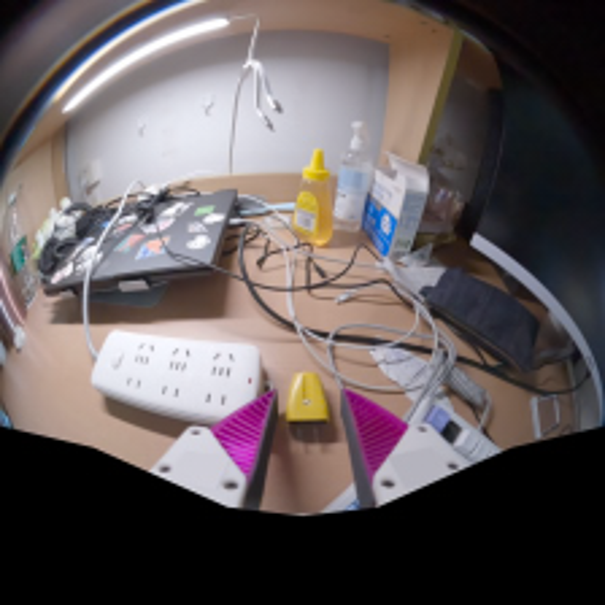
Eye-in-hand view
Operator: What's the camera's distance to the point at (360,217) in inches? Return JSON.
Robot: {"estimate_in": 15.9}
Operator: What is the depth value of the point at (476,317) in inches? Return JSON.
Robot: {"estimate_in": 9.2}
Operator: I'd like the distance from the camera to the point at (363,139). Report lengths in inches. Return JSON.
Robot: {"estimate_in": 11.9}
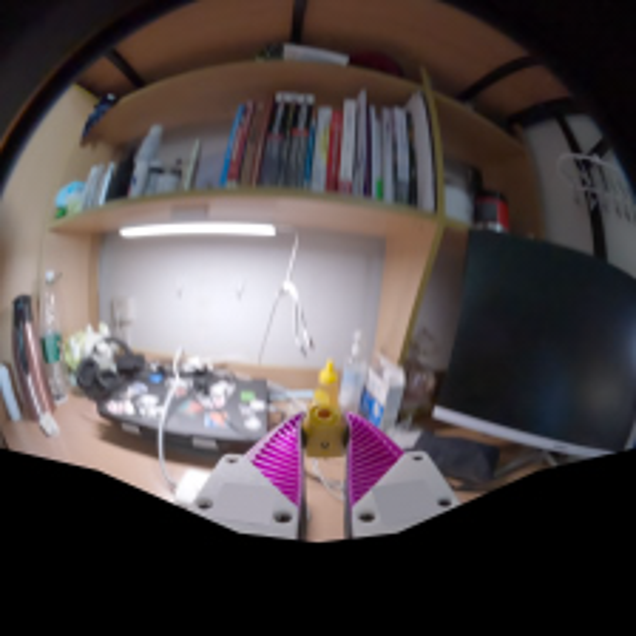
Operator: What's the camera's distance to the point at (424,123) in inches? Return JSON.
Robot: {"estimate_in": 13.6}
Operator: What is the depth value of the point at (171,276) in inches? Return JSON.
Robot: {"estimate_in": 27.8}
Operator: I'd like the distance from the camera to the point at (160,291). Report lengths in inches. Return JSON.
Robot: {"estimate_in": 27.8}
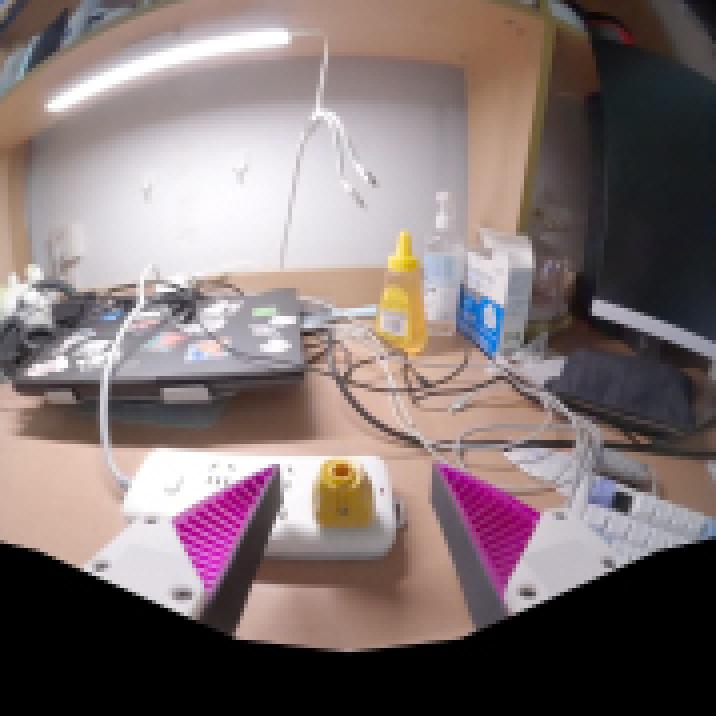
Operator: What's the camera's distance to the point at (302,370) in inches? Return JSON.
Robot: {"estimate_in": 11.5}
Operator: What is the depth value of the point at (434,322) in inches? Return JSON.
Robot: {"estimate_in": 19.6}
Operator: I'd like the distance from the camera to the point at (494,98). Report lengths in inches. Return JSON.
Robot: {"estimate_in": 14.3}
